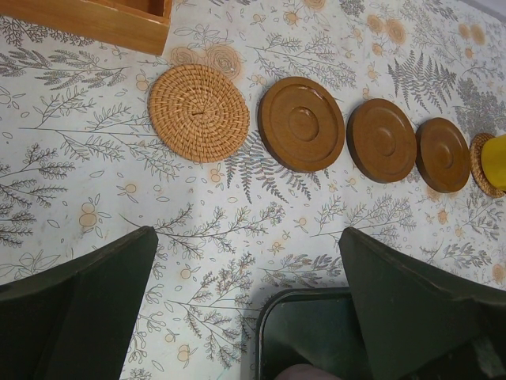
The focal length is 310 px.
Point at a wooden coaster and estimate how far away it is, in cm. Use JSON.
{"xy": [301, 123], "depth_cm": 34.7}
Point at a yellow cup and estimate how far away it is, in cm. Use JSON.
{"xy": [494, 148], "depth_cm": 46.2}
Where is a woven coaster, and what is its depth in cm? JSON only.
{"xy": [199, 114], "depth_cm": 29.7}
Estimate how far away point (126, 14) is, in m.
0.240
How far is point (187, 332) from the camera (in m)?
0.269
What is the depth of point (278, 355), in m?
0.298
